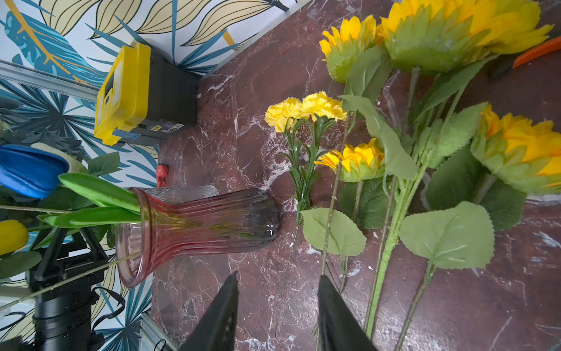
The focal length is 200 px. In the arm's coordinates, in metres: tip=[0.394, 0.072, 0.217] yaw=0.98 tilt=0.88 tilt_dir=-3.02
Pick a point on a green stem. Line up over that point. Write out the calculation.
Green stem: pixel (431, 268)
Spot straight below the gripper: (376, 237)
Offset right in the picture ≈ 0.054 m
Offset up in the picture ≈ -0.026 m
Picture right, in the arm's axes = (cos(yaw), sin(yaw)) = (cos(0.98), sin(0.98)) = (0.557, 0.830)
Picture up, in the arm's axes = (-sin(yaw), cos(yaw)) = (-0.830, 0.557)
Move = offset right × picture right + offset up × picture up = 0.054 × (0.557, 0.830) + (-0.026) × (-0.830, 0.557) = (0.052, 0.030) m
Target = tip + move = (0.394, 0.072) + (0.052, 0.030) = (0.446, 0.102) m
Length of the move = √(0.052² + 0.030²) = 0.060 m
Lined up already (within 0.02 m)? 0.060 ≥ 0.02, so no
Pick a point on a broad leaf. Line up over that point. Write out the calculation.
Broad leaf: pixel (400, 165)
Spot straight below the gripper: (376, 237)
Offset right in the picture ≈ 0.040 m
Offset up in the picture ≈ 0.074 m
Picture right, in the arm's axes = (cos(yaw), sin(yaw)) = (cos(0.98), sin(0.98)) = (0.557, 0.830)
Picture up, in the arm's axes = (-sin(yaw), cos(yaw)) = (-0.830, 0.557)
Move = offset right × picture right + offset up × picture up = 0.040 × (0.557, 0.830) + 0.074 × (-0.830, 0.557) = (-0.039, 0.074) m
Target = tip + move = (0.394, 0.072) + (-0.039, 0.074) = (0.355, 0.146) m
Length of the move = √((-0.039)² + 0.074²) = 0.084 m
Lined up already (within 0.02 m)? 0.084 ≥ 0.02, so no
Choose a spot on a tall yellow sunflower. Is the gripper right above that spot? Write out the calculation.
Tall yellow sunflower: pixel (439, 34)
Spot straight below the gripper: (376, 237)
Offset right in the picture ≈ 0.078 m
Offset up in the picture ≈ 0.171 m
Picture right, in the arm's axes = (cos(yaw), sin(yaw)) = (cos(0.98), sin(0.98)) = (0.557, 0.830)
Picture up, in the arm's axes = (-sin(yaw), cos(yaw)) = (-0.830, 0.557)
Move = offset right × picture right + offset up × picture up = 0.078 × (0.557, 0.830) + 0.171 × (-0.830, 0.557) = (-0.098, 0.160) m
Target = tip + move = (0.394, 0.072) + (-0.098, 0.160) = (0.296, 0.232) m
Length of the move = √((-0.098)² + 0.160²) = 0.188 m
Lined up (within 0.02 m)? 0.188 ≥ 0.02, so no
